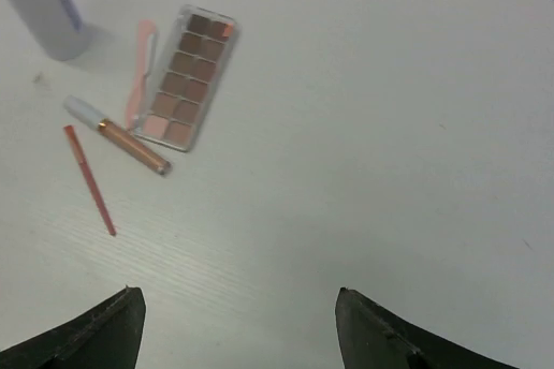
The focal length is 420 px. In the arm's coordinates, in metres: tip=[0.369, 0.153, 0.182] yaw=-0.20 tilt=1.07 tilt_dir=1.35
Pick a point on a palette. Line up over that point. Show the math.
Palette: at (192, 61)
Going straight down, the gripper lands at: (234, 313)
Gap right in the image ≈ -0.036 m
Gap up in the image ≈ 0.215 m
Image right, in the arm's axes = (cos(yaw), sin(yaw)) = (cos(-0.20), sin(-0.20)) = (0.980, -0.199)
Image up, in the arm's axes = (-sin(yaw), cos(yaw)) = (0.199, 0.980)
Move = gap right × image right + gap up × image up = -0.036 × (0.980, -0.199) + 0.215 × (0.199, 0.980) = (0.008, 0.218) m
Goal = tip + move = (0.369, 0.153) + (0.008, 0.218) = (0.377, 0.371) m
Distance to move = √(0.008² + 0.218²) = 0.218 m
Lined up before the move (within 0.02 m)? 0.218 ≥ 0.02, so no
